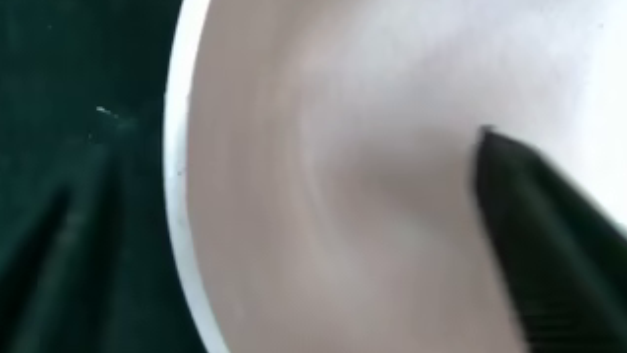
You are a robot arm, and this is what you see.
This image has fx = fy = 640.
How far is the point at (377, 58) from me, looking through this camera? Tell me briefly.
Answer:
Maybe 5.5 inches.
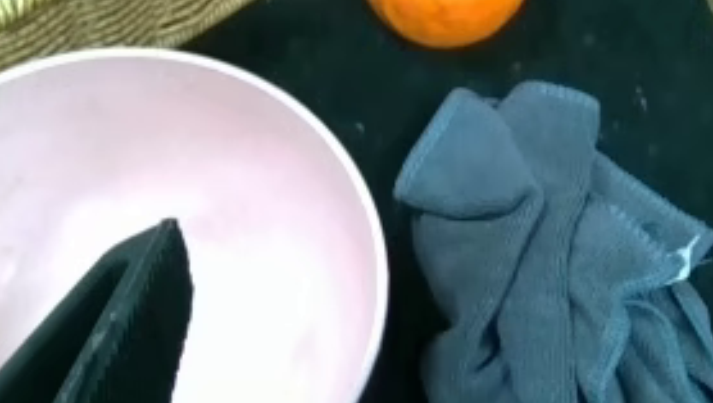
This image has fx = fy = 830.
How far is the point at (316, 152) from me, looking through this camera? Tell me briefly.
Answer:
Maybe 10.1 inches.
